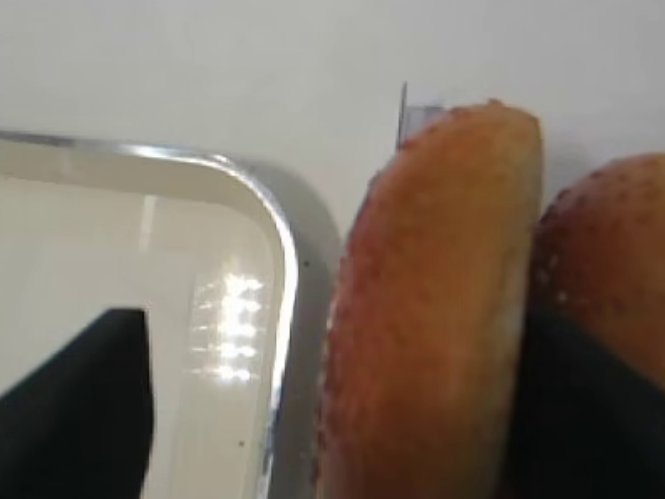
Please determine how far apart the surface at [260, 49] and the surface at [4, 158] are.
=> 76 mm
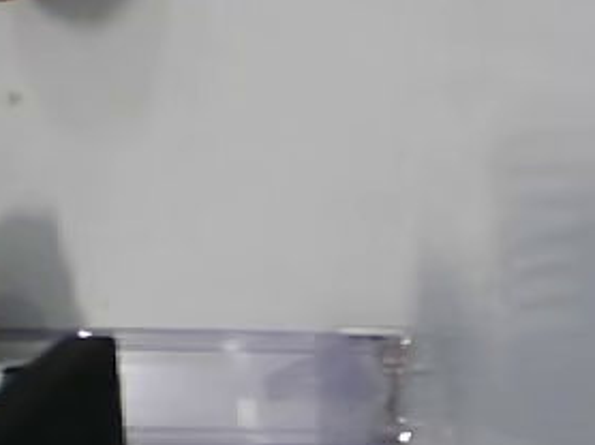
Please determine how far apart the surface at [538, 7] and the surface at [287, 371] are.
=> 133 mm
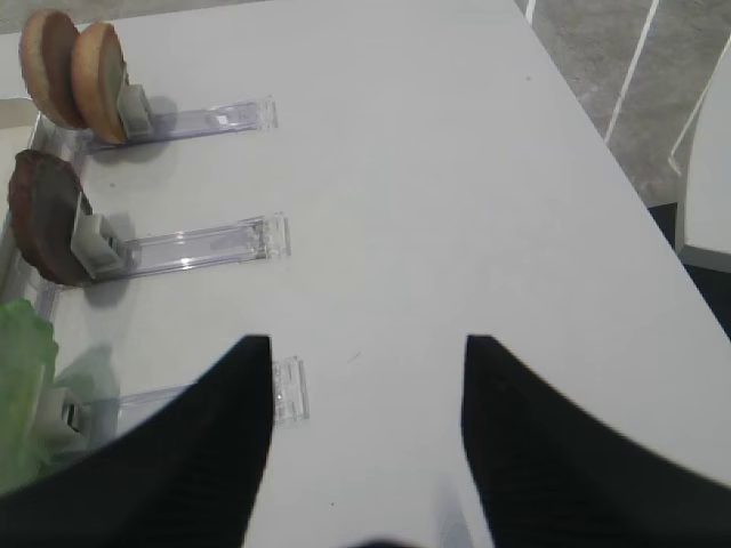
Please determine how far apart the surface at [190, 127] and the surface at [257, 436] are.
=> 444 mm
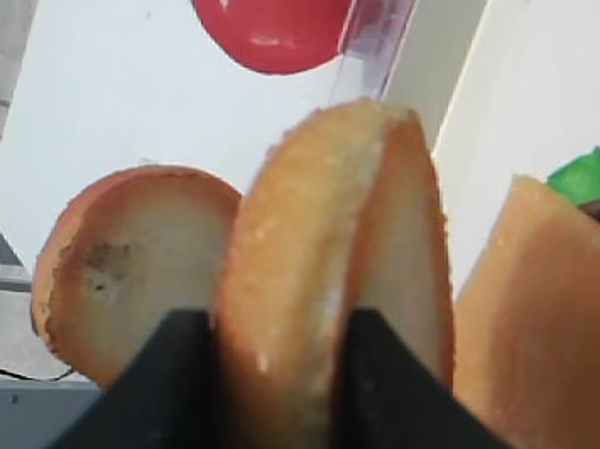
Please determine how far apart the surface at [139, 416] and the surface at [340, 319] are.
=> 30 mm
